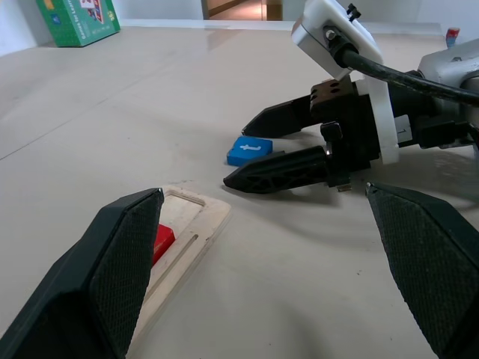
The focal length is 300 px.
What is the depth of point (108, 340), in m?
0.063
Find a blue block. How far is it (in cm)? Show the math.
Location: (247, 149)
Edge pixels: (226, 157), (267, 140)
Apparent span = √((267 - 226)² + (157 - 140)²) = 44 px
Actual span ≈ 3.7 cm
Distance = focal length · actual span / apparent span = 300 · 3.7 / 44 = 25.2 cm
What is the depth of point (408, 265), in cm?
7.8
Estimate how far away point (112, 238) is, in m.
0.067
